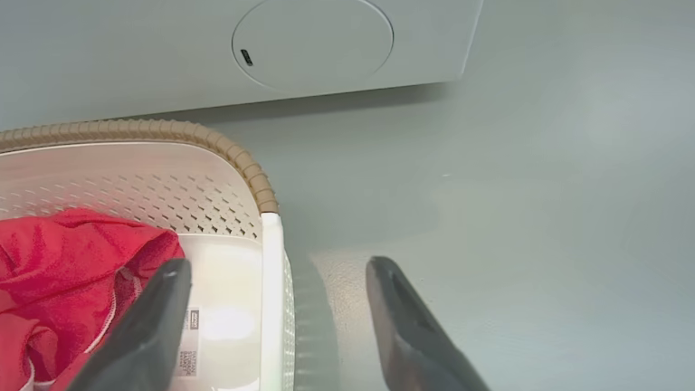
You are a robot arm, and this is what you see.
The z-distance from the camera to the white washing machine @ (x=120, y=54) is 33.0 cm.
Checking the crumpled red-and-white garment @ (x=59, y=280) against the round cover @ (x=311, y=39), the one with less depth is the crumpled red-and-white garment.
The front-to-back separation from the spot at pixel (x=122, y=192) back to the spot at pixel (x=316, y=229) is 5.7 cm.
The distance of the round cover @ (x=311, y=39) from the crumpled red-and-white garment @ (x=59, y=280) is about 24.3 cm.
When the spot at pixel (x=138, y=275) and the spot at pixel (x=687, y=11) are compared by camera distance, the farther is the spot at pixel (x=687, y=11).
The range from the camera to the spot at pixel (x=2, y=74) is 33.3 cm.
In the real scene, the white washing machine @ (x=120, y=54) and the spot at pixel (x=138, y=275) are separated by 16.4 cm, point to point.
distance from the spot at pixel (x=122, y=192) to the spot at pixel (x=2, y=74) is roughly 14.2 cm
